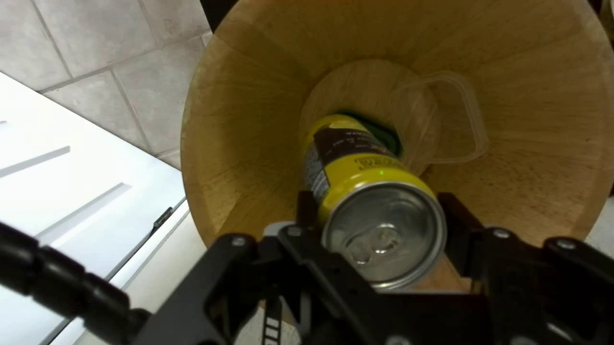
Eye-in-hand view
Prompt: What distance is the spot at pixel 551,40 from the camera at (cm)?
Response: 23.8 cm

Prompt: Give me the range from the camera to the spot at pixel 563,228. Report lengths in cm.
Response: 27.0 cm

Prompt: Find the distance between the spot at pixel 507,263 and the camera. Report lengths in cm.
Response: 9.8 cm

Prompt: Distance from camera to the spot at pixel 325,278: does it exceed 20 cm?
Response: no

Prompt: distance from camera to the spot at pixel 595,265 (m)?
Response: 0.104 m

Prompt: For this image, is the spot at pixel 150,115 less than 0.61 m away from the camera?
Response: no

